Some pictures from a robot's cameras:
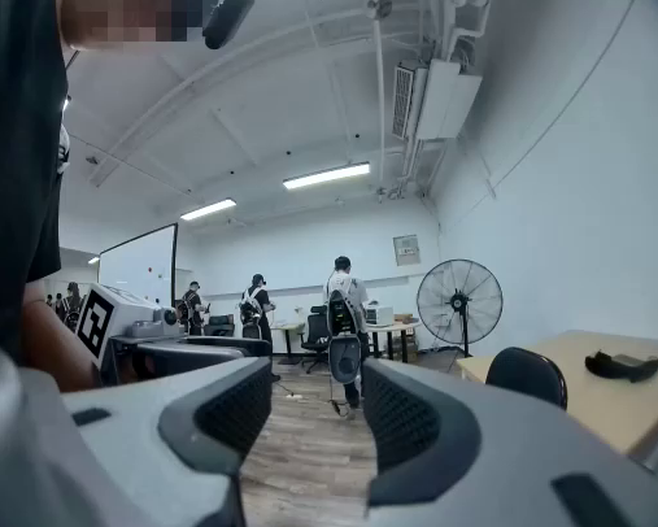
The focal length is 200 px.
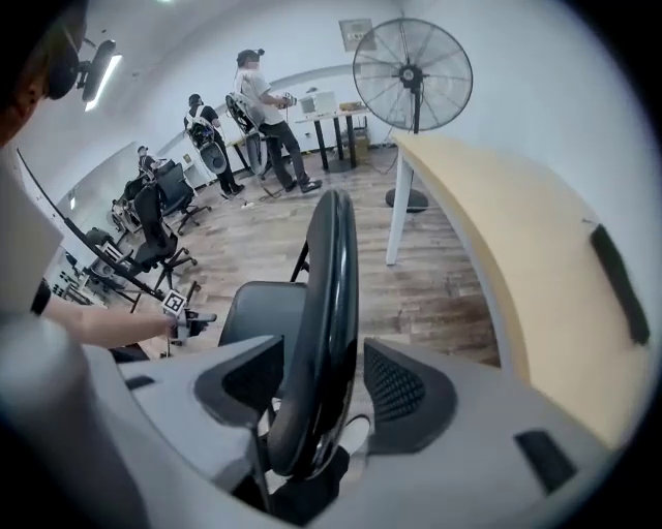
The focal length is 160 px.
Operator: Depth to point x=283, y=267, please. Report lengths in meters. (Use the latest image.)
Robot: 1.20
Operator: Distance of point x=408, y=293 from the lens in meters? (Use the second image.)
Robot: 0.89
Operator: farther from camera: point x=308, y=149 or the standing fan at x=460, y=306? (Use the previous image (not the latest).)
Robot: point x=308, y=149
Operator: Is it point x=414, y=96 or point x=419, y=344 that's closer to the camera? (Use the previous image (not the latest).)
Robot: point x=414, y=96
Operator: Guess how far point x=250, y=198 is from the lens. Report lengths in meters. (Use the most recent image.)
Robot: 2.07
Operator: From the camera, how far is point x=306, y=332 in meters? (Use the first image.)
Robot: 3.75
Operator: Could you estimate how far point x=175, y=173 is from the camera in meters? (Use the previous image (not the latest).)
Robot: 2.71
